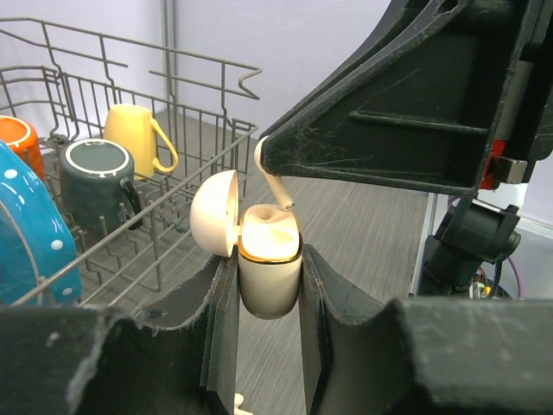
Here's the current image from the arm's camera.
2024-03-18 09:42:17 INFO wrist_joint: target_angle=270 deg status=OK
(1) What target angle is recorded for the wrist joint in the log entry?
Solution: 270 degrees
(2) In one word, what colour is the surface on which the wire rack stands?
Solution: Grey
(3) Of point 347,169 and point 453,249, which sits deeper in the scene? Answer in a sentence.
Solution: Looking at point 347,169 and point 453,249, the one further back is point 453,249.
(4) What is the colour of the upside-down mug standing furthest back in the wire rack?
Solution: Yellow
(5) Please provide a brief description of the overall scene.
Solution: A dark gripper holds a small, rounded, cream-coloured container with a gold-coloured rim and a hinged lid that is open, while a black pointed implement reaches in from the upper right. On the left, a wire rack holds upside-down mugs and a blue item with white dots. The rack stands on a grey surface with a pale wall behind it.
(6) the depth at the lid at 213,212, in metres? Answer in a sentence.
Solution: The camera is separated from the lid at 213,212 by 0.106 m.
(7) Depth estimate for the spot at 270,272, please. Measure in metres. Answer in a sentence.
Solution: The estimated depth of the spot at 270,272 from the camera is 0.109 m.
